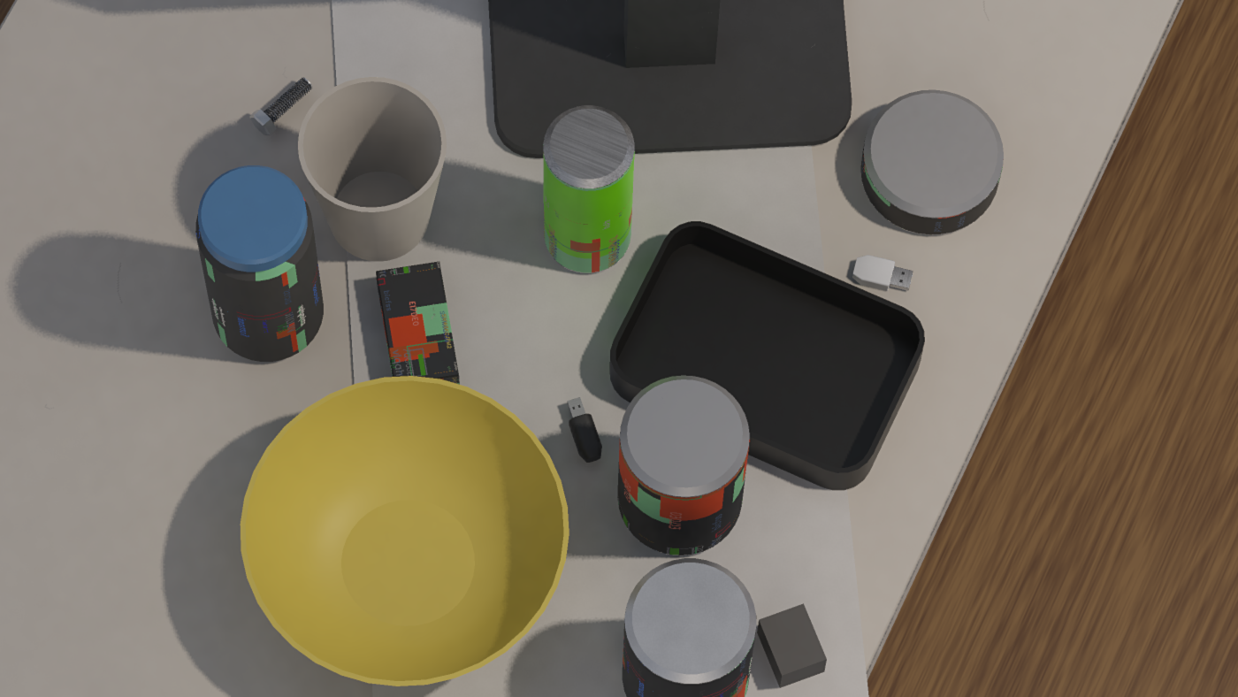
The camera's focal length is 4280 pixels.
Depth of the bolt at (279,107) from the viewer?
262 cm.
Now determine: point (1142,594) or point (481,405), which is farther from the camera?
Point (1142,594).
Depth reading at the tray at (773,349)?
258 cm.
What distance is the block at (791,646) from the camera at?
248 cm.
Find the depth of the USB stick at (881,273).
259 cm.
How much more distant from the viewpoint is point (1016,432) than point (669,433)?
83 cm.
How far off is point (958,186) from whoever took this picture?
258 cm.
